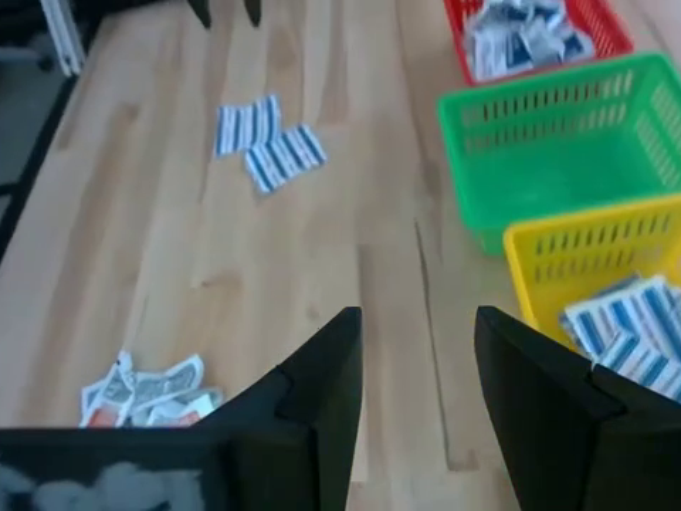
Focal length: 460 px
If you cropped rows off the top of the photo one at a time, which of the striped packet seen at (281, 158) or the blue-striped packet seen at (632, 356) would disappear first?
the striped packet
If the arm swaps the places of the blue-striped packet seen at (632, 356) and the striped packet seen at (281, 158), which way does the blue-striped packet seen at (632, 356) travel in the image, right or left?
left
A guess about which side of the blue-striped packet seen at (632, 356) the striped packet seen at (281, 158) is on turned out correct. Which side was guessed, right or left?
left
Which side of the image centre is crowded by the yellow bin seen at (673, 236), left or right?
right
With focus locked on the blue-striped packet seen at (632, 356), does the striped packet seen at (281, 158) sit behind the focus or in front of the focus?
behind the focus
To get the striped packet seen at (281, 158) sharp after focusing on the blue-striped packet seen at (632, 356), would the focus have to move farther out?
yes
